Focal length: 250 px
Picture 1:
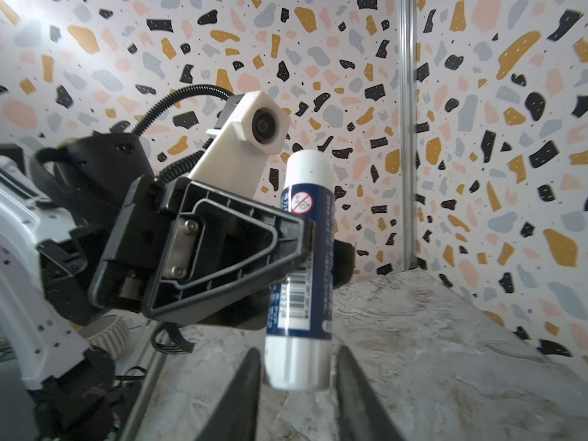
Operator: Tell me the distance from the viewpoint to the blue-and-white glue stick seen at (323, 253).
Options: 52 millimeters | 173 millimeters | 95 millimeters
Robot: 95 millimeters
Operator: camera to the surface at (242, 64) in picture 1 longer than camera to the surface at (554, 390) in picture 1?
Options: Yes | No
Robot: Yes
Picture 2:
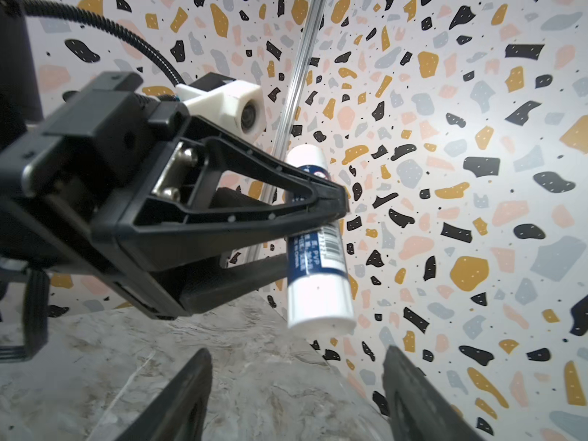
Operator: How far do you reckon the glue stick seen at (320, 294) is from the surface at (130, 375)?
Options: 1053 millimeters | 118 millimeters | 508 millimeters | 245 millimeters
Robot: 508 millimeters
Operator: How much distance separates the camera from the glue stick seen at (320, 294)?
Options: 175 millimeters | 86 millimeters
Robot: 86 millimeters
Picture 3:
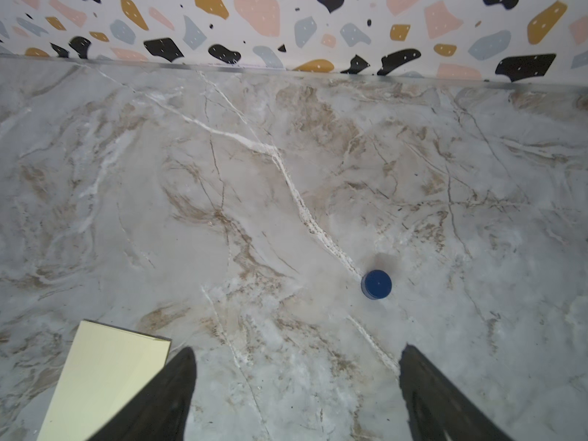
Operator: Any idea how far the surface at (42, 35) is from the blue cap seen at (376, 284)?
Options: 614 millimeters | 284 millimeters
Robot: 614 millimeters
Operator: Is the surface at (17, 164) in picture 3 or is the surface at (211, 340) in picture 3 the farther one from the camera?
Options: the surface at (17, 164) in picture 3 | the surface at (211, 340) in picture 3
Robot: the surface at (17, 164) in picture 3
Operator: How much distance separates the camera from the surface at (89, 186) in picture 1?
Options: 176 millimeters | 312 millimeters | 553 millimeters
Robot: 176 millimeters
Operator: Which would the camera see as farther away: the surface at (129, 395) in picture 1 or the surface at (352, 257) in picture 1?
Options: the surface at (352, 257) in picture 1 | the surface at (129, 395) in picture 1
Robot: the surface at (129, 395) in picture 1
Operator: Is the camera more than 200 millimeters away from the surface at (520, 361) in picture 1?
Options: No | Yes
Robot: Yes
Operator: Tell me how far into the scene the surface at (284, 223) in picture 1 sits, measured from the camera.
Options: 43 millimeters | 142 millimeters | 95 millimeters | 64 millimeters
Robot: 95 millimeters
